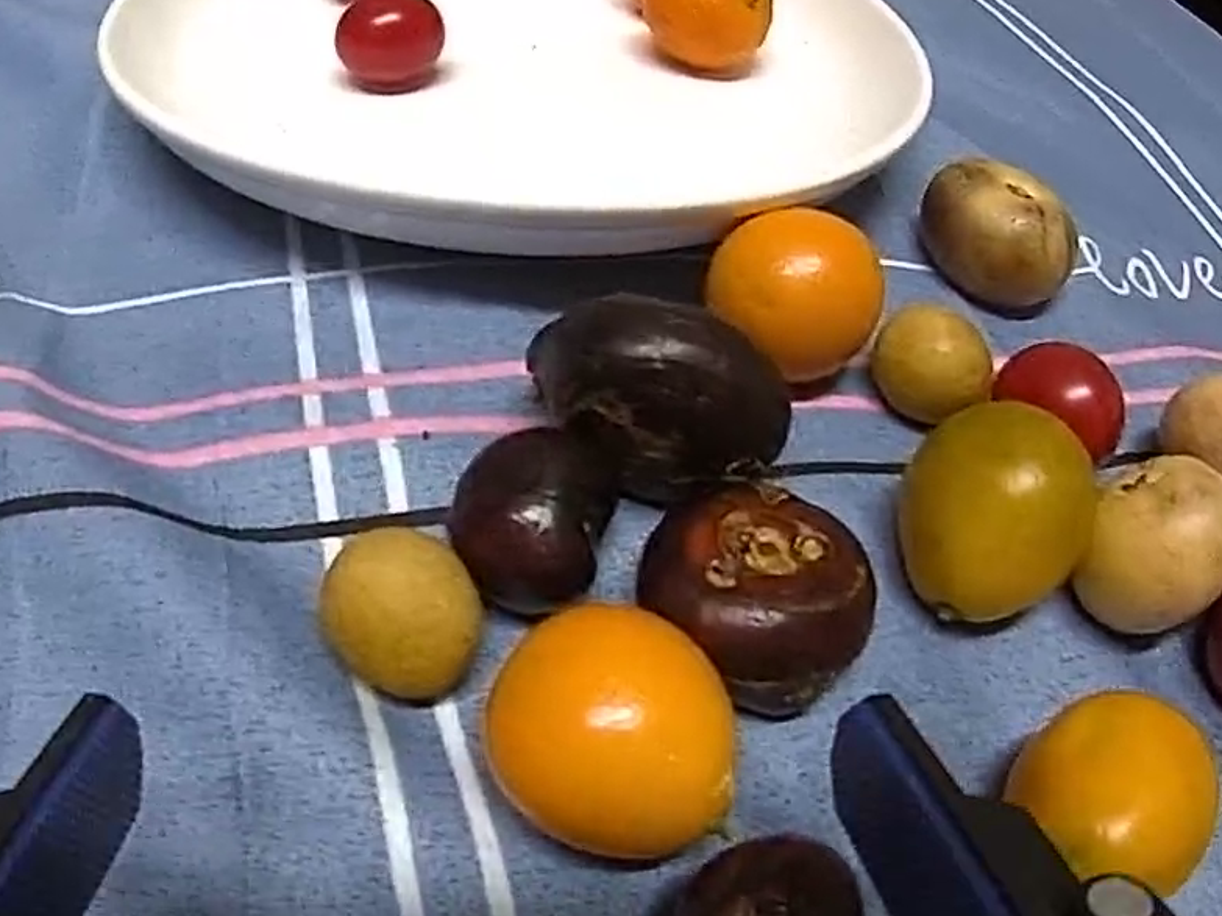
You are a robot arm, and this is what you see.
**From the camera's view, to catch the small orange at (607, 720) before it topples sideways into the red tomato at (1068, 383), put the support on its left or right side?**
right

**By the rule that equal-sized things look smaller with distance, which of two equal-sized objects at these positions would seem smallest, the small orange at (607, 720) or the red tomato at (1068, 383)?**
the red tomato

**Which direction, right or left in the image, do you nudge the red tomato at (1068, 383) to move it farther from the small orange at (607, 720)?**
right

**A rope from the camera is just long enough to reach the red tomato at (1068, 383). Would it reach the small orange at (607, 720) too?**
yes

